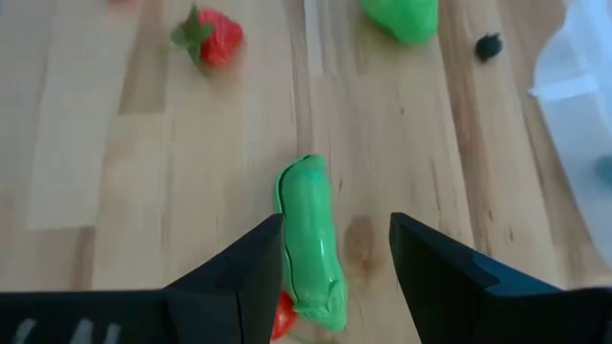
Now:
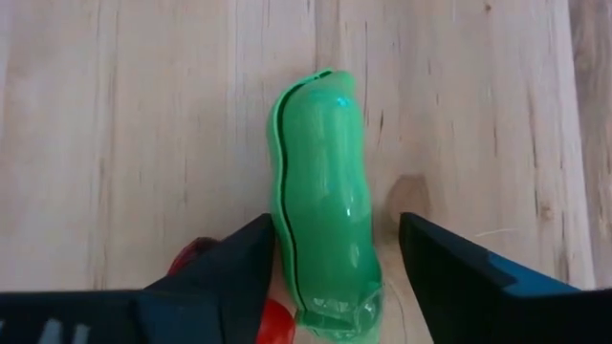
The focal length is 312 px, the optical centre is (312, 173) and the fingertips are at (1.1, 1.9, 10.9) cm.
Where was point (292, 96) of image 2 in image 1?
[287, 172]
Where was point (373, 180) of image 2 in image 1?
[336, 222]
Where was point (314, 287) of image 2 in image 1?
[304, 286]
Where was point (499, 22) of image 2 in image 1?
[411, 119]
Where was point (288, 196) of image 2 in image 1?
[287, 234]
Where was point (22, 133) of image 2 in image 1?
[110, 199]
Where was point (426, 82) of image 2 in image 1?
[367, 158]
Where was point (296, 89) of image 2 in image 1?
[290, 168]
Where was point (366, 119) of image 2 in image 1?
[331, 184]
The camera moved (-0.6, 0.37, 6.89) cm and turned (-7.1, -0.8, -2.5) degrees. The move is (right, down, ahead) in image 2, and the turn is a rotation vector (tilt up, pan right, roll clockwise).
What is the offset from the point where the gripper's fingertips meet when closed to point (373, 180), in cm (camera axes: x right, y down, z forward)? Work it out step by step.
Match in image 1: (336, 222)
Lens distortion: small
Without the rotation = (336, 222) rotated by (7.1, 0.8, 2.5) degrees = (339, 184)
Disparity in x = 339 - 373 = -34 px
Pixels from centre = 339 - 312 = 27 px
Depth = (focal length × move right - pixels from centre × move ahead) / disparity = (312 × (-0.6) - 27 × 6.89) / (-34) = (-187.2 - 186.03) / (-34) = -373.23 / (-34) = 11.0 cm
Right of the camera = (x - centre x) × depth / focal length = (373 - 312) × 11.0 / 312 = 2.2 cm
Down from the camera = (y - centre y) × depth / focal length = (180 - 173) × 11.0 / 312 = 0.2 cm
Offset = (right, down, depth) - fingertips = (2.2, 0.2, 11.0) - (1.1, 1.9, 10.9) = (1.1, -1.7, 0.1) cm
Between the fingers? maybe
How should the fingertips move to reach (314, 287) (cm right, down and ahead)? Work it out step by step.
Match in image 1: (304, 286)
Lens distortion: small
Without the rotation = (304, 286) rotated by (7.1, 0.8, 2.5) degrees = (305, 244)
Disparity in y = 244 - 287 = -43 px
Pixels from centre = 244 - 173 = 71 px
Depth = (focal length × move down - pixels from centre × move ahead) / disparity = (312 × 0.37 - 71 × 6.89) / (-43) = (115.44 - 489.19) / (-43) = -373.75 / (-43) = 8.7 cm
Right of the camera = (x - centre x) × depth / focal length = (314 - 312) × 8.7 / 312 = 0.1 cm
Down from the camera = (y - centre y) × depth / focal length = (287 - 173) × 8.7 / 312 = 3.2 cm
Offset = (right, down, depth) - fingertips = (0.1, 3.2, 8.7) - (1.1, 1.9, 10.9) = (-1.0, 1.3, -2.2) cm
Between the fingers? maybe
